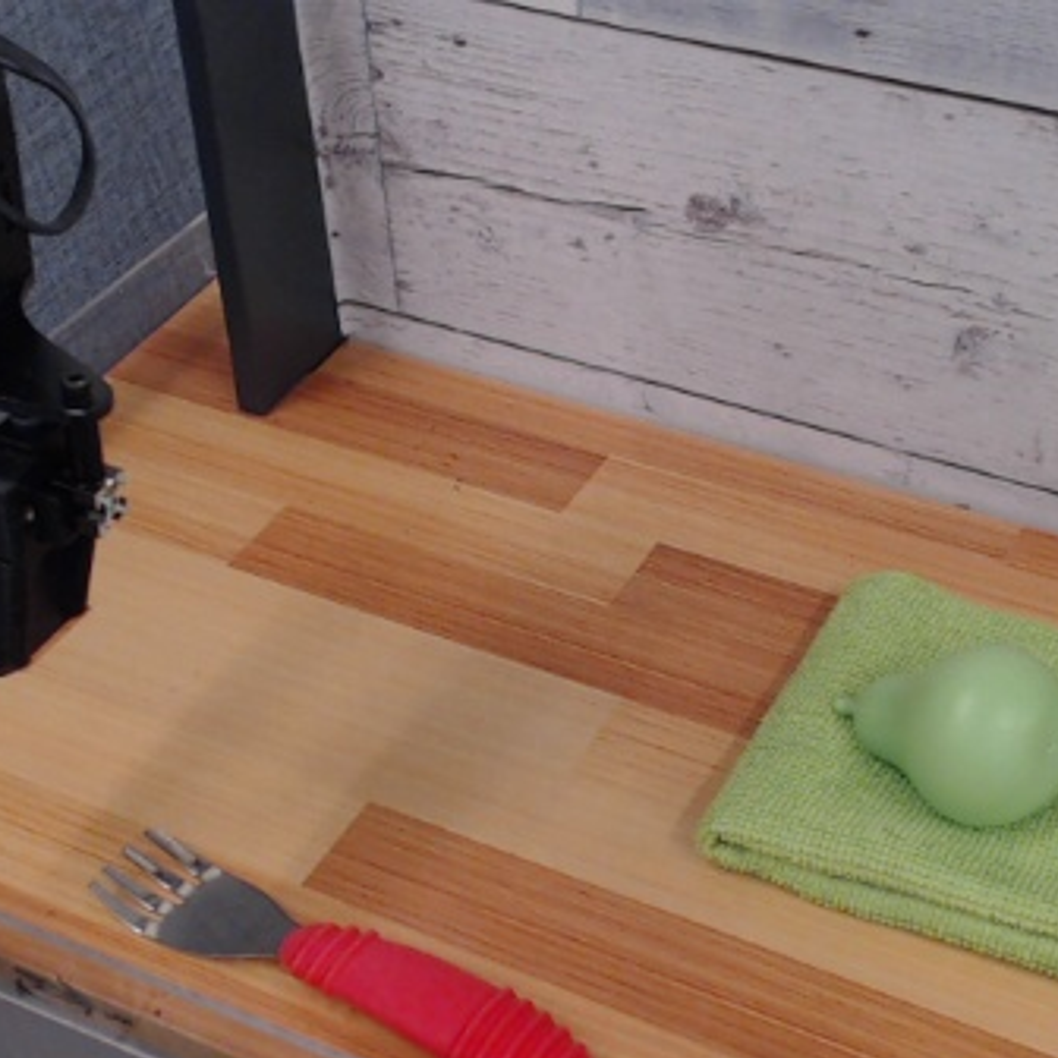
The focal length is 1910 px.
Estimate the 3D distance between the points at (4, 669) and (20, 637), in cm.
1.1
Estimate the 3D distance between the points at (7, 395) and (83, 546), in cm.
4.7
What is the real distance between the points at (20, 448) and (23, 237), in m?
0.047
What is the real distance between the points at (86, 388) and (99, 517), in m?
0.024
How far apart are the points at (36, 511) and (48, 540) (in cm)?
0.8
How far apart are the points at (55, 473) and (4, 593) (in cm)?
2.6
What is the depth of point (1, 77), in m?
0.348
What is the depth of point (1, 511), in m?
0.351
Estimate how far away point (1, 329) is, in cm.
35.9
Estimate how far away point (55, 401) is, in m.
0.342
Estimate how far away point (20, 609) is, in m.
0.368
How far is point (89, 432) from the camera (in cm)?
34.9
